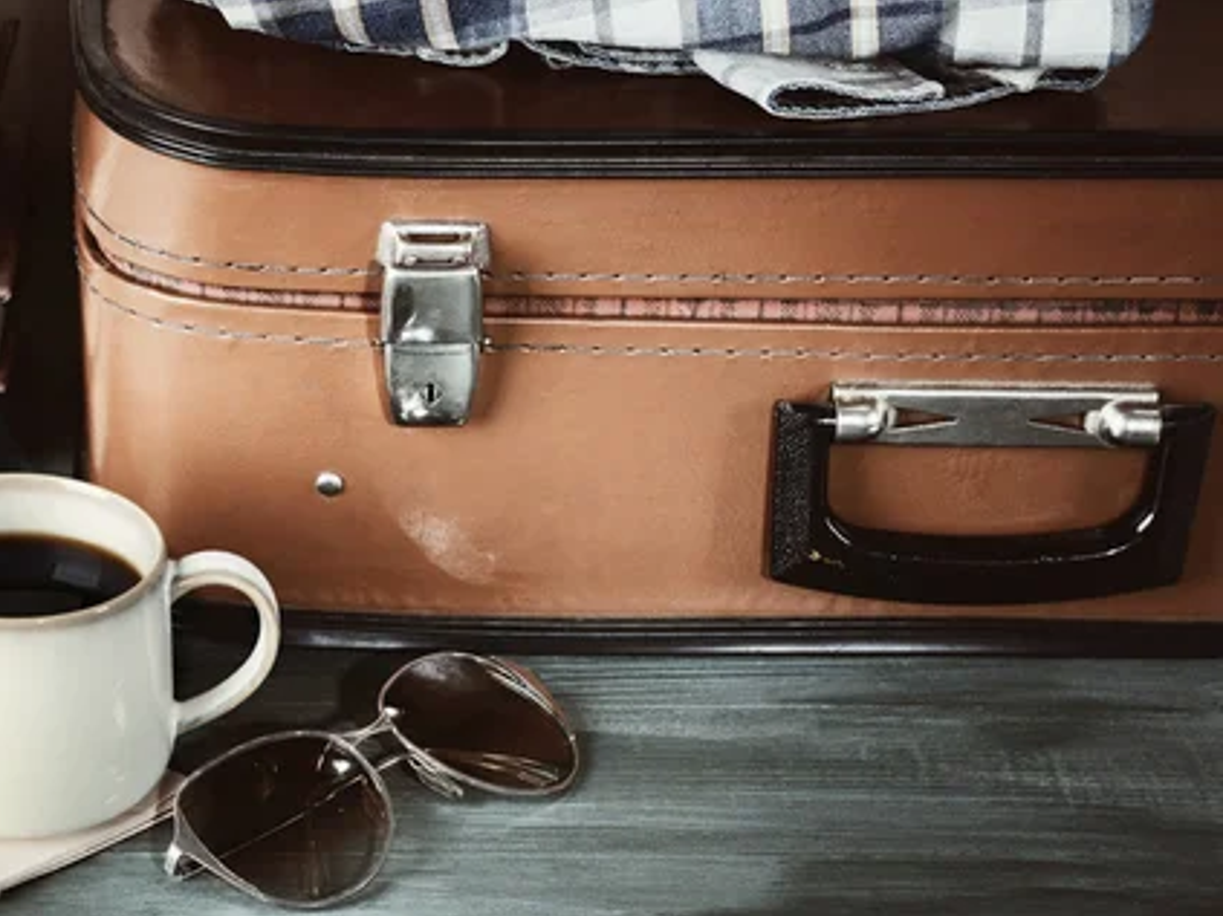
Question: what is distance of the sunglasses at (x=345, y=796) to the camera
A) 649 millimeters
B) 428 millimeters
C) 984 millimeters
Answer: C)

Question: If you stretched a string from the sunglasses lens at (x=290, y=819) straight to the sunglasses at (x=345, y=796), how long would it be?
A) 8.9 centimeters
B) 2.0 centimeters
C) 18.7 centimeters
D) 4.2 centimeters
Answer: B)

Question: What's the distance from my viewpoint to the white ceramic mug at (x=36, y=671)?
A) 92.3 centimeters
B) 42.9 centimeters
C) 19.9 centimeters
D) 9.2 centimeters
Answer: A)

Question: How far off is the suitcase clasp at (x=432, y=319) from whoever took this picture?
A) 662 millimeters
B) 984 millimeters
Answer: B)

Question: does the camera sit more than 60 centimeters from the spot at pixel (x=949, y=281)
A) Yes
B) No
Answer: A)

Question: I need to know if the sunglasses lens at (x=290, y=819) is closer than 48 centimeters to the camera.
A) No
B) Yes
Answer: A)

